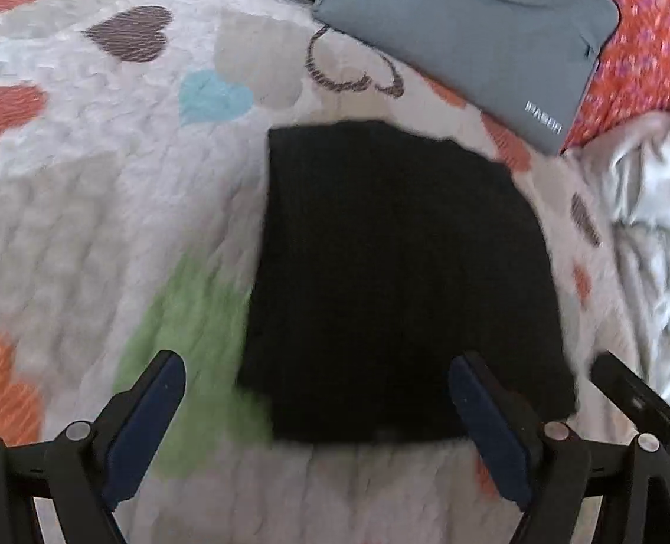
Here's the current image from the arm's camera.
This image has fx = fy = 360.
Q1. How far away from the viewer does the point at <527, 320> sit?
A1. It's 0.172 metres away.

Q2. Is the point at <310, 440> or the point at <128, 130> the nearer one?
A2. The point at <310, 440> is nearer.

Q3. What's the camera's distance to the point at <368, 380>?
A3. It's roughly 0.126 metres from the lens.

